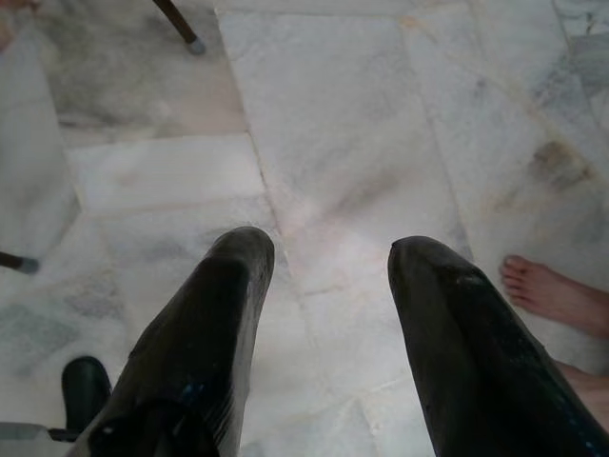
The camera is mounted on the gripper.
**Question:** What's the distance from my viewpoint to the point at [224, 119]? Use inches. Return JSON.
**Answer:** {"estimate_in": 27.1}

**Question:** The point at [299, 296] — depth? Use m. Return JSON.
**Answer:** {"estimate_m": 0.672}

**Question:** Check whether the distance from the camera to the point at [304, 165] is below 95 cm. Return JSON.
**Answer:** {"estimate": true}

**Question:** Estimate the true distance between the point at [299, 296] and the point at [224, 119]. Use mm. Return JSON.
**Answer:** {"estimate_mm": 343}

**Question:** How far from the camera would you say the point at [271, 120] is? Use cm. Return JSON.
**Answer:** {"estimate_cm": 69.5}

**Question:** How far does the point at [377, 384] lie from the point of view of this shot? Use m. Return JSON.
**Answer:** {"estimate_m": 0.671}

